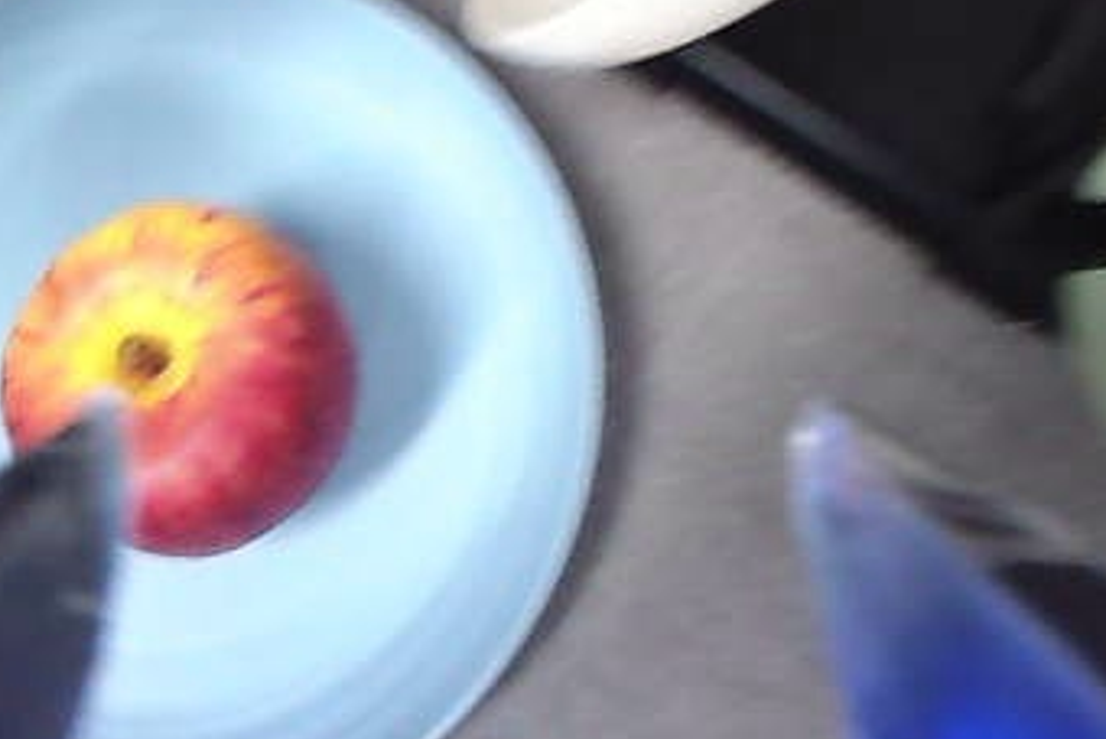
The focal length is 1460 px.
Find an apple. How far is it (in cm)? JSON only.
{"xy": [180, 310], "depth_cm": 28.1}
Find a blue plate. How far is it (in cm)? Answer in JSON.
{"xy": [284, 672], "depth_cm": 32.2}
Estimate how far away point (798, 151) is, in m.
0.349
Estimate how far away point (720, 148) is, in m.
0.360
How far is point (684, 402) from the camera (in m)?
0.344
